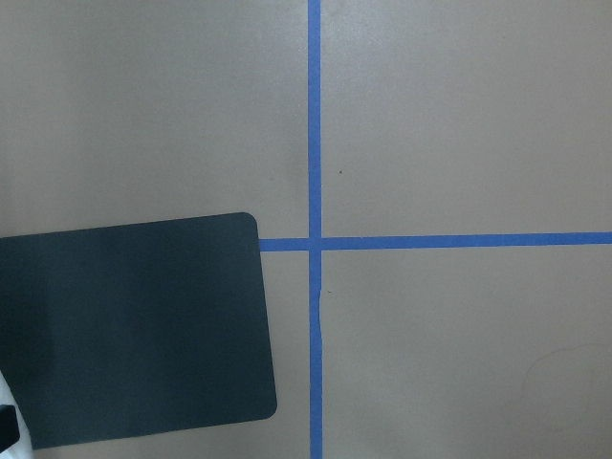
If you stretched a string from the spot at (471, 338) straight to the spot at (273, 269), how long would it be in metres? 0.17
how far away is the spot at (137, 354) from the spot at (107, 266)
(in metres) 0.07
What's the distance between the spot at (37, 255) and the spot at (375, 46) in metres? 0.31
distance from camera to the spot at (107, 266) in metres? 0.34
